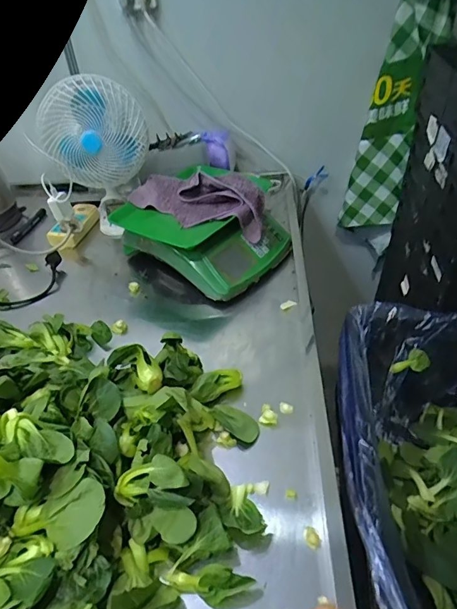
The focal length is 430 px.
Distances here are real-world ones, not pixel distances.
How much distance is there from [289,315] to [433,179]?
351 mm

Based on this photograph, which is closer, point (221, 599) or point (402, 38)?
point (221, 599)

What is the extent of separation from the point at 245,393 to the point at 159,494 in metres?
0.239

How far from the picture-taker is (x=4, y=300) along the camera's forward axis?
85.3 centimetres

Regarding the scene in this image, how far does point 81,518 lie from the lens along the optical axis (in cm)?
42.0

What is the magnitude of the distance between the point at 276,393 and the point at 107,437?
255mm

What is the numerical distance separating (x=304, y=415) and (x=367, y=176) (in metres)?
0.832

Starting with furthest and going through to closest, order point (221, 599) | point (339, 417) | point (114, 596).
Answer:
1. point (339, 417)
2. point (221, 599)
3. point (114, 596)

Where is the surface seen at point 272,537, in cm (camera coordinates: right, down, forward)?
(4.9, 25.9, 48.5)

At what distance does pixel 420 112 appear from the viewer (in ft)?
2.835

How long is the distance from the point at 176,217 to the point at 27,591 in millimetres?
644

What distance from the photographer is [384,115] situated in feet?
3.708

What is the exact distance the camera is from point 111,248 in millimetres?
1024

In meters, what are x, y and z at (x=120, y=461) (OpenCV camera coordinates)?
(-0.124, 0.179, 0.495)

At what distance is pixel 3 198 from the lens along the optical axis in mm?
1079

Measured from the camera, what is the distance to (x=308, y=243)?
1356 millimetres

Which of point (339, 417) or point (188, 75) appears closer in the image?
point (339, 417)

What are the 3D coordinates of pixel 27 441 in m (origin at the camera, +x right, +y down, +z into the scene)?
(-0.214, 0.145, 0.459)

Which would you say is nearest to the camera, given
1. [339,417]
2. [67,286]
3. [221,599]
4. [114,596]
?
[114,596]

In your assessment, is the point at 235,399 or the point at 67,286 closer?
the point at 235,399

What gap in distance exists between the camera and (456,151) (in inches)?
24.80

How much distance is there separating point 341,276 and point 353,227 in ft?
0.525

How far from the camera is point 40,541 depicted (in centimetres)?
42.1
